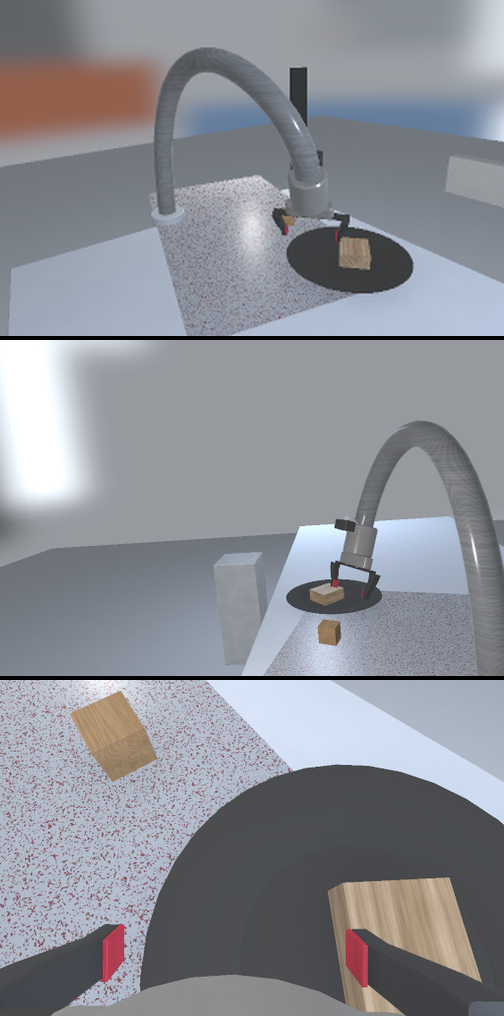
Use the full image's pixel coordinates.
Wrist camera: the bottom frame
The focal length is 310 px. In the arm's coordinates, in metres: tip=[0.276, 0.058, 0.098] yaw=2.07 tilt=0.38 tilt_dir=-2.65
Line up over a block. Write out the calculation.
Block: at (402, 925)
Going straight down, the gripper lands at: (234, 943)
Gap right in the image ≈ 0.083 m
Gap up in the image ≈ 0.010 m
Image right, in the arm's axes = (cos(yaw), sin(yaw)) = (cos(2.07), sin(2.07)) = (-0.479, 0.878)
Image up, in the arm's axes = (-sin(yaw), cos(yaw)) = (-0.878, -0.479)
Move = gap right × image right + gap up × image up = 0.083 × (-0.479, 0.878) + 0.010 × (-0.878, -0.479) = (-0.049, 0.068) m
Target = tip + move = (0.276, 0.058) + (-0.049, 0.068) = (0.227, 0.126) m
Distance to move = √((-0.049)² + 0.068²) = 0.084 m
Already lined up (within 0.02 m)? 0.084 ≥ 0.02, so no
